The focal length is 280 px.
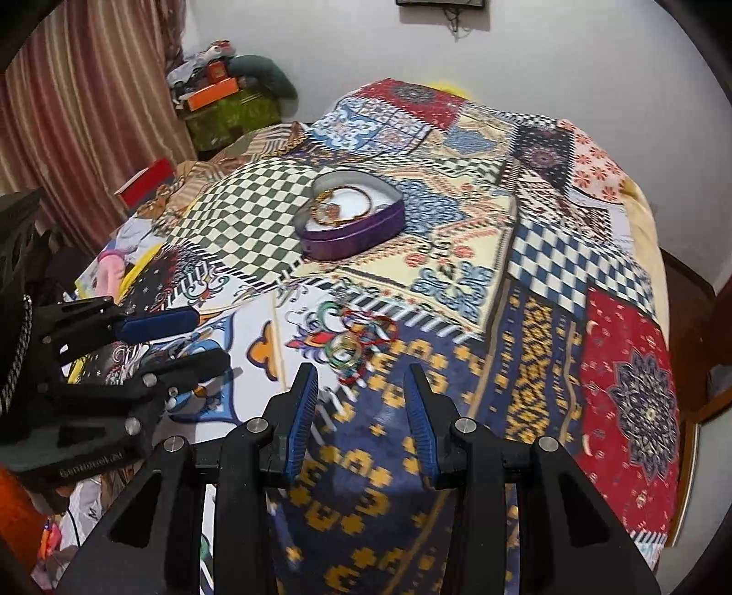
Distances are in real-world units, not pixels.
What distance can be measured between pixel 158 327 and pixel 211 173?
927 mm

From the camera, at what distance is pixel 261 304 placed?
19.0 centimetres

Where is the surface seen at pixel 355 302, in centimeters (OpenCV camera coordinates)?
(-0.1, 0.0, 18.5)

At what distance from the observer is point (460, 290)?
7.41 inches

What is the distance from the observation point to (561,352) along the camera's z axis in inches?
6.54

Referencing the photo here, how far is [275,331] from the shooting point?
174 millimetres

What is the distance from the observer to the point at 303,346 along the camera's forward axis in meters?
0.166

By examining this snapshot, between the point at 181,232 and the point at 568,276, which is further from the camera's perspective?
the point at 181,232

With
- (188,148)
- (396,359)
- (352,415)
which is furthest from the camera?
(188,148)

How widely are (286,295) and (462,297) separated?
0.122 m

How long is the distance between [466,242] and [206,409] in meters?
0.215

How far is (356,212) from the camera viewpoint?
25.1cm

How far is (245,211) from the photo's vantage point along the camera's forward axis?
1.012ft

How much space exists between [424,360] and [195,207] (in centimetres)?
37.0

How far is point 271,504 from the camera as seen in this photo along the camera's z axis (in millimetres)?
95

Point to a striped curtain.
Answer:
(92, 92)

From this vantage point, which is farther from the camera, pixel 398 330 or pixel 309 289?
pixel 309 289

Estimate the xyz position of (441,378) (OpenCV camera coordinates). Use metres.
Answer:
(0.046, 0.041, 0.144)
